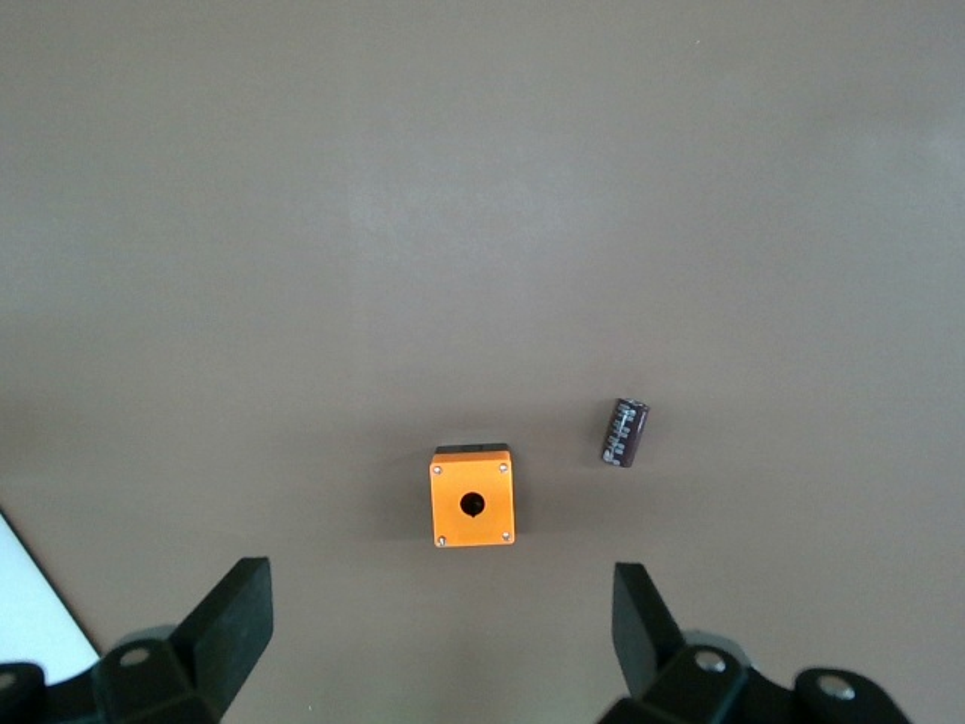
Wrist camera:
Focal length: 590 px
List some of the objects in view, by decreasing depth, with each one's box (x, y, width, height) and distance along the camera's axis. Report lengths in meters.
black cylindrical capacitor: [602, 398, 48, 70]; 0.549 m
orange box: [430, 443, 86, 105]; 0.533 m

